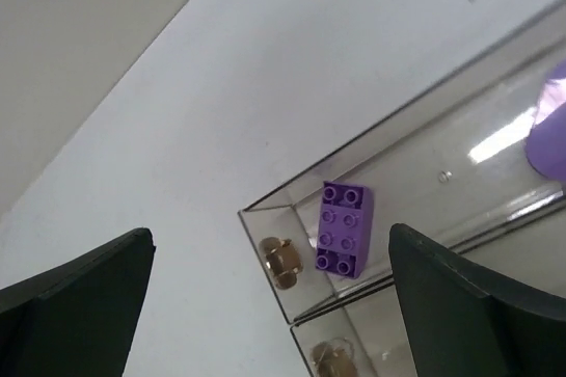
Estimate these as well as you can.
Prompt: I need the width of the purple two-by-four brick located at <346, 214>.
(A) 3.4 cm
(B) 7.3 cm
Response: A

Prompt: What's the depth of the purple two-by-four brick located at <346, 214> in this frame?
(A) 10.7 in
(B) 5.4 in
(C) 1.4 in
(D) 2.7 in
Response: A

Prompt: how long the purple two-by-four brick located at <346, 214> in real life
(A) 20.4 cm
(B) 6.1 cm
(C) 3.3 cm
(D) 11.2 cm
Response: B

